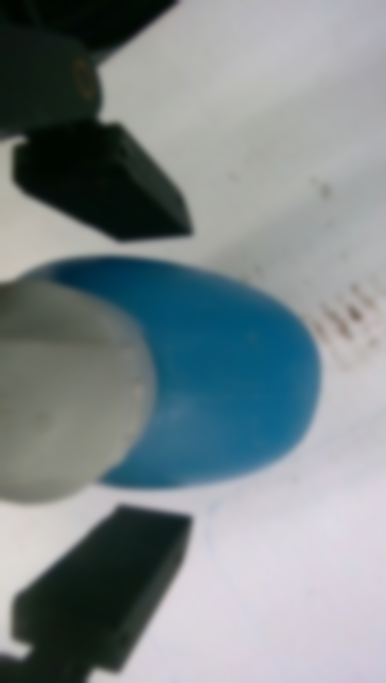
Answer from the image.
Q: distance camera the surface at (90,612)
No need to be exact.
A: 67 millimeters
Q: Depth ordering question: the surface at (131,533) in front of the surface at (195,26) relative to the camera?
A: Yes
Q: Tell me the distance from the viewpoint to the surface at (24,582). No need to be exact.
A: 262 millimeters
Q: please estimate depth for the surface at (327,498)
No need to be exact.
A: 224 millimeters
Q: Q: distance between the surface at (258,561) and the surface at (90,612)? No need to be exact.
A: 200 millimeters
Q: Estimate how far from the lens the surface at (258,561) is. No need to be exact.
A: 232 millimeters
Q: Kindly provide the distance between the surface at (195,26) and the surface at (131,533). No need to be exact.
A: 296 millimeters
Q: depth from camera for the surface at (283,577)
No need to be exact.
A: 230 millimeters
